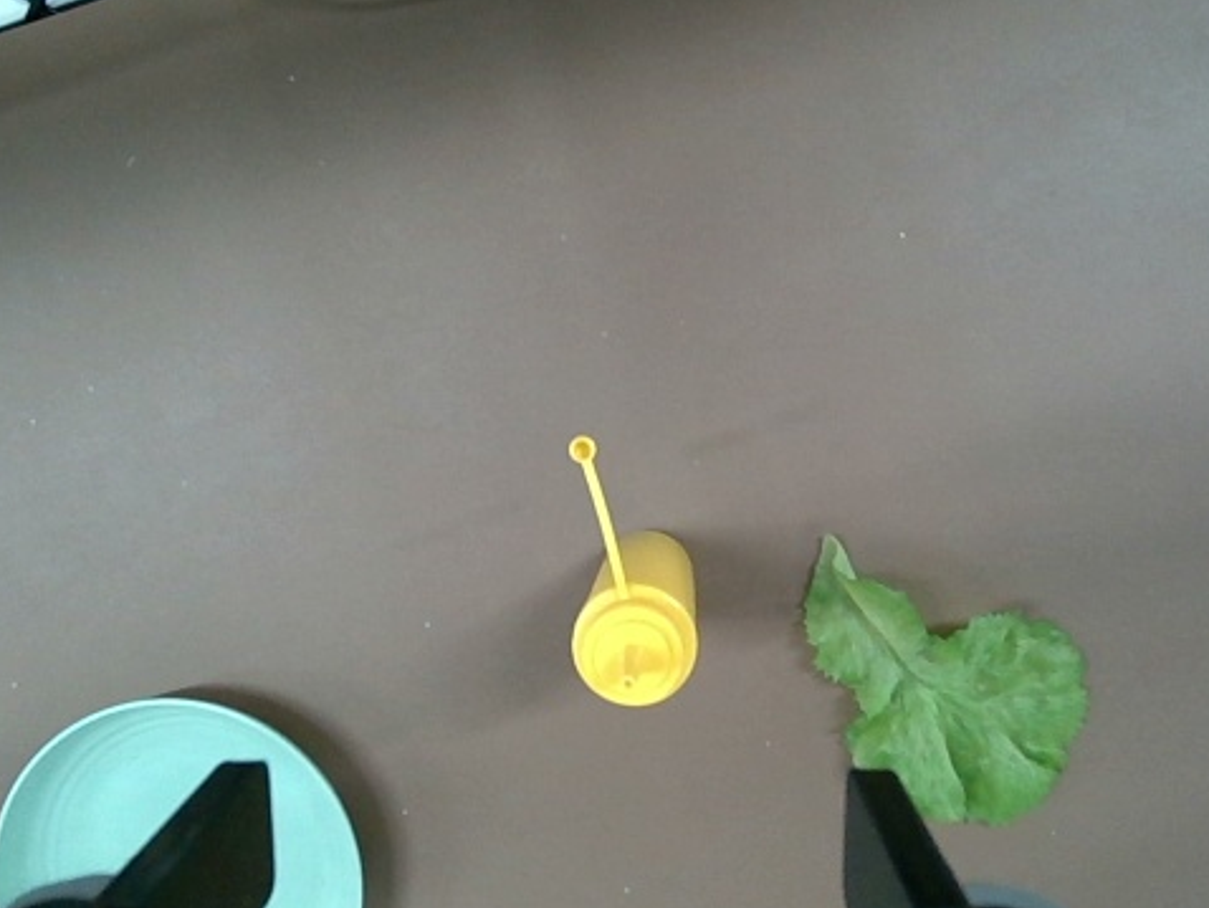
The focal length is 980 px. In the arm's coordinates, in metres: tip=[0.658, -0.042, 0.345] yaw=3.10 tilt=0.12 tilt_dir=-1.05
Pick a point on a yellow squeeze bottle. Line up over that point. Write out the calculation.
Yellow squeeze bottle: at (633, 628)
Where the gripper would land: (635, 580)
Gap right in the image ≈ 0.001 m
Gap up in the image ≈ -0.014 m
Image right, in the arm's axes = (cos(yaw), sin(yaw)) = (cos(3.10), sin(3.10)) = (-0.999, 0.042)
Image up, in the arm's axes = (-sin(yaw), cos(yaw)) = (-0.042, -0.999)
Move = gap right × image right + gap up × image up = 0.001 × (-0.999, 0.042) + (-0.014) × (-0.042, -0.999) = (0.000, 0.014) m
Target = tip + move = (0.658, -0.042) + (0.000, 0.014) = (0.658, -0.028) m
Length of the move = √(0.000² + 0.014²) = 0.014 m
Lined up to begin with (within 0.02 m)? 0.014 < 0.02, so yes
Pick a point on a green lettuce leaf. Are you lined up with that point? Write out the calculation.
Green lettuce leaf: at (954, 699)
Where the gripper would land: (635, 580)
Gap right in the image ≈ 0.154 m
Gap up in the image ≈ -0.081 m
Image right, in the arm's axes = (cos(yaw), sin(yaw)) = (cos(3.10), sin(3.10)) = (-0.999, 0.042)
Image up, in the arm's axes = (-sin(yaw), cos(yaw)) = (-0.042, -0.999)
Move = gap right × image right + gap up × image up = 0.154 × (-0.999, 0.042) + (-0.081) × (-0.042, -0.999) = (-0.150, 0.087) m
Target = tip + move = (0.658, -0.042) + (-0.150, 0.087) = (0.508, 0.045) m
Length of the move = √((-0.150)² + 0.087²) = 0.173 m
Lined up (within 0.02 m)? 0.173 ≥ 0.02, so no
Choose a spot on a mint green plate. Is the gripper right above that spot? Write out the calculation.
Mint green plate: at (307, 901)
Where the gripper would land: (635, 580)
Gap right in the image ≈ -0.186 m
Gap up in the image ≈ -0.194 m
Image right, in the arm's axes = (cos(yaw), sin(yaw)) = (cos(3.10), sin(3.10)) = (-0.999, 0.042)
Image up, in the arm's axes = (-sin(yaw), cos(yaw)) = (-0.042, -0.999)
Move = gap right × image right + gap up × image up = -0.186 × (-0.999, 0.042) + (-0.194) × (-0.042, -0.999) = (0.194, 0.186) m
Target = tip + move = (0.658, -0.042) + (0.194, 0.186) = (0.852, 0.144) m
Length of the move = √(0.194² + 0.186²) = 0.269 m
Lined up (within 0.02 m)? 0.269 ≥ 0.02, so no
